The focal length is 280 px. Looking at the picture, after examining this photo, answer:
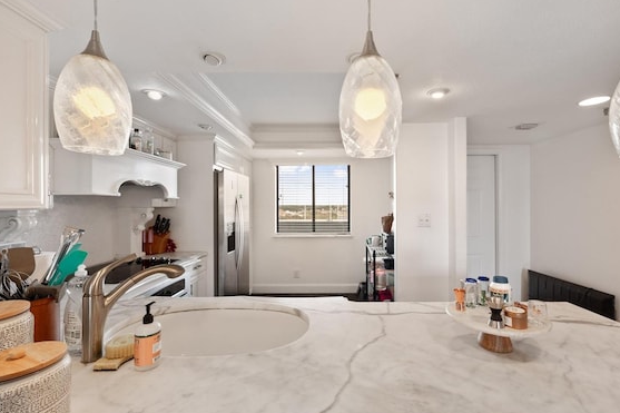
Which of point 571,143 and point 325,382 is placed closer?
point 325,382

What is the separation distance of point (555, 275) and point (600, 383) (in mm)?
3076

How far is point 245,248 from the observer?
389 cm

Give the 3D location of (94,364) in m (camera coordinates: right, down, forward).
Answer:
(-0.60, 0.44, 0.83)

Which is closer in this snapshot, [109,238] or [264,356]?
[264,356]

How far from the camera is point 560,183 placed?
2928 millimetres

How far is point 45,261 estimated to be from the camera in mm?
1186

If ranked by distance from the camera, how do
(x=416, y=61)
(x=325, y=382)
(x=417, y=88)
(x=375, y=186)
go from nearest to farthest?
(x=325, y=382), (x=416, y=61), (x=417, y=88), (x=375, y=186)

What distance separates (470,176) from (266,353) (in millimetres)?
3460

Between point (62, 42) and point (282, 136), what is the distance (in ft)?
7.82

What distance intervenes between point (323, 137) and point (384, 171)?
52.2 inches

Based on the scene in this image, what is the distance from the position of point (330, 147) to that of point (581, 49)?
2464mm

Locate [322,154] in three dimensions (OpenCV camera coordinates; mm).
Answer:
(202, -790, 4222)

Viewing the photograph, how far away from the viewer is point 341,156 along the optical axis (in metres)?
4.29

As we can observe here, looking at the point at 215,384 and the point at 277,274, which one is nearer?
the point at 215,384

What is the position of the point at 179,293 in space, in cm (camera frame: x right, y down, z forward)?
(-111, 75, 250)

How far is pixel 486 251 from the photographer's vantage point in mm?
3434

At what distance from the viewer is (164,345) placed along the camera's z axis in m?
1.25

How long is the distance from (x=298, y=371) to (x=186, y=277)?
7.15 ft

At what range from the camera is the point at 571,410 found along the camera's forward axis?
1.97 ft

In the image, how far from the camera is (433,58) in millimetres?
1468

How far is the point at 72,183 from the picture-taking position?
189 centimetres

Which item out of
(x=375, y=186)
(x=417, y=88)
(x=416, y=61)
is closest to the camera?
(x=416, y=61)
